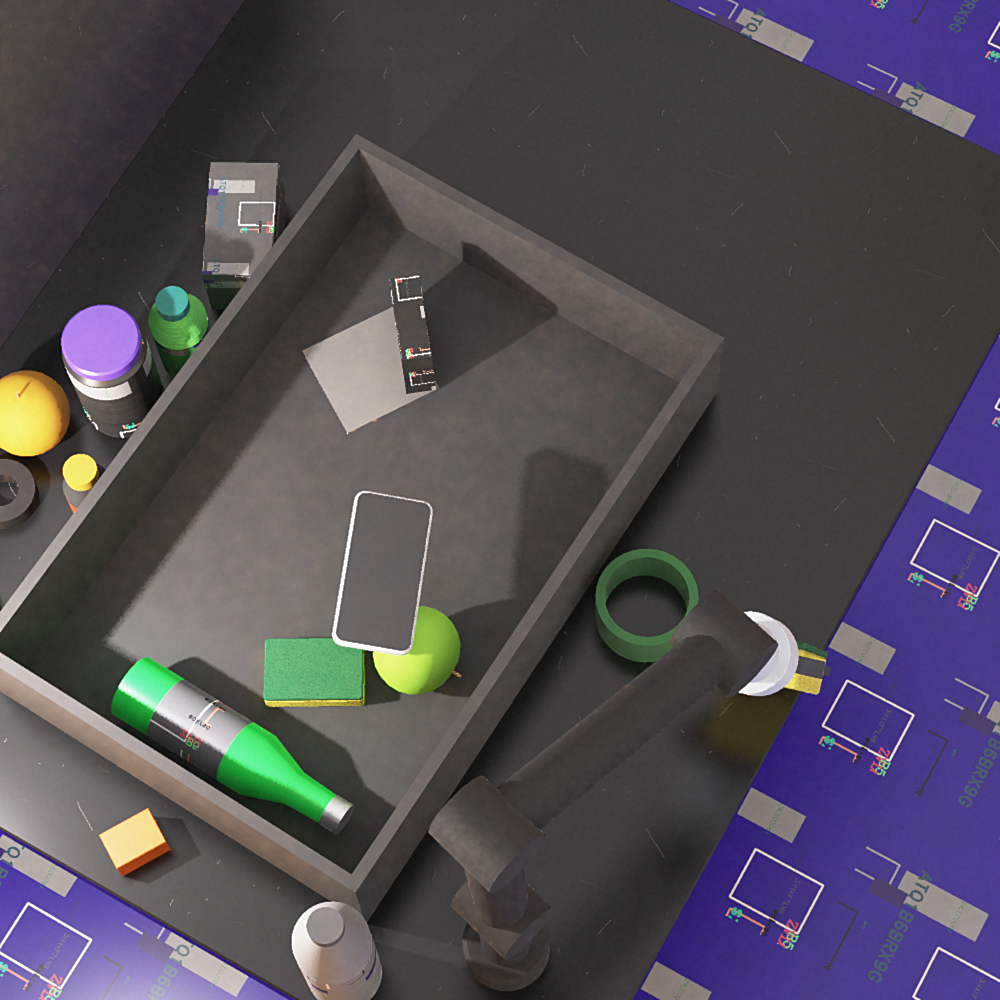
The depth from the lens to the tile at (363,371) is 7.9 feet.
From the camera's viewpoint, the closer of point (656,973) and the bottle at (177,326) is the bottle at (177,326).
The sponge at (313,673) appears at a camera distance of 7.5 feet.
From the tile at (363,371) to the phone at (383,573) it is 0.8 feet.
